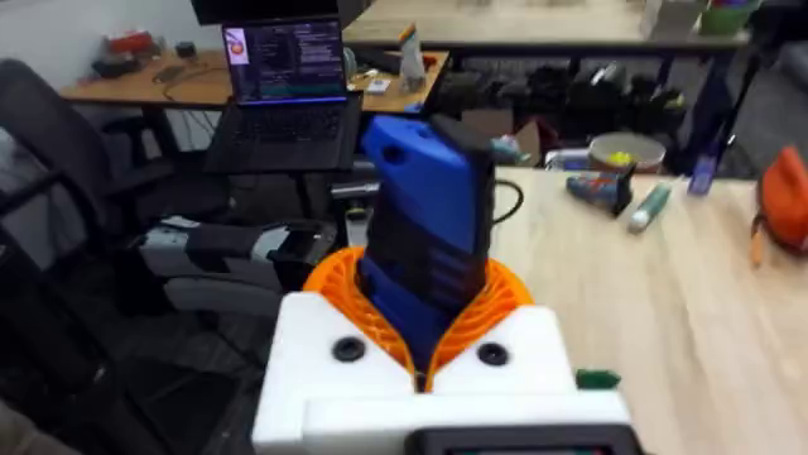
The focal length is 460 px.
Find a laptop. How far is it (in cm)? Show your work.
Position in the image: (287, 130)
Opposite edges: (232, 96), (360, 96)
Span in pixels = 360 − 232 = 128 px
Physical span ≈ 33.6 cm
Distance from the camera = focal length × physical span / span in pixels = 460 × 33.6 / 128 = 120.8 cm
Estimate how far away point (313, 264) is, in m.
0.48
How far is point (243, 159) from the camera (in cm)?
112.1
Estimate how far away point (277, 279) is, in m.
0.52
